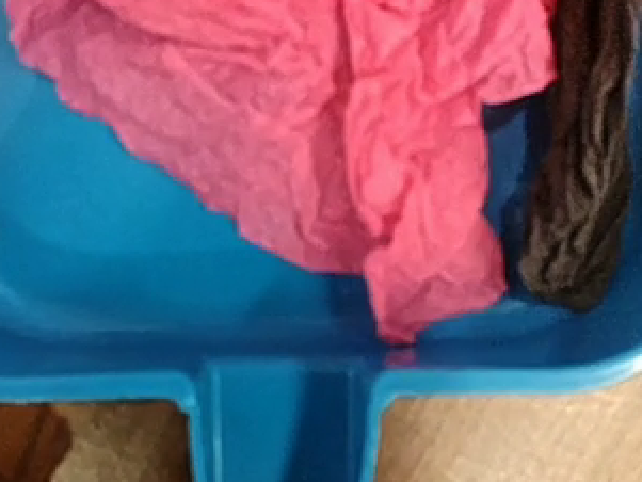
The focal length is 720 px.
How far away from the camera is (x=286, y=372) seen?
80 millimetres

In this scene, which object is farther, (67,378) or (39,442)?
(39,442)

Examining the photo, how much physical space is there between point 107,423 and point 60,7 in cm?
5.8

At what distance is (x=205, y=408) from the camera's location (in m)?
0.075

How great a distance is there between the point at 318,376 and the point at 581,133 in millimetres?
46

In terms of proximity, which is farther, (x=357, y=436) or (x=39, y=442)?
(x=39, y=442)

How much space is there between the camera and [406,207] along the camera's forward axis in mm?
87

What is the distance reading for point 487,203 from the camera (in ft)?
0.314

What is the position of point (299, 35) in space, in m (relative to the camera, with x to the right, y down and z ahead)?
(-0.002, -0.024, 0.082)

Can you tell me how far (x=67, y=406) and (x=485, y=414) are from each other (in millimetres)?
61

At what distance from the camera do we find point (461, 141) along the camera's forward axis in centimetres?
8.8

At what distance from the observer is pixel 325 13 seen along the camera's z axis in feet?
0.271

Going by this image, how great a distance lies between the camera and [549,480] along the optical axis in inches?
4.03

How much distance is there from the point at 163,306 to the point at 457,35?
0.052 m

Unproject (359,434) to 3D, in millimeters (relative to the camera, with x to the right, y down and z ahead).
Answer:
(4, 21, 77)

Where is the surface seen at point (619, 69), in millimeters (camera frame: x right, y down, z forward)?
(40, -23, 88)

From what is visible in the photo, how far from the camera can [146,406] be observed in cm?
9.8

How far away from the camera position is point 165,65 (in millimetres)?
84

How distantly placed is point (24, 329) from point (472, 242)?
0.201 feet

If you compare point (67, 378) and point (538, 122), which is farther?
point (538, 122)

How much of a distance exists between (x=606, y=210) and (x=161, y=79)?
0.198 ft
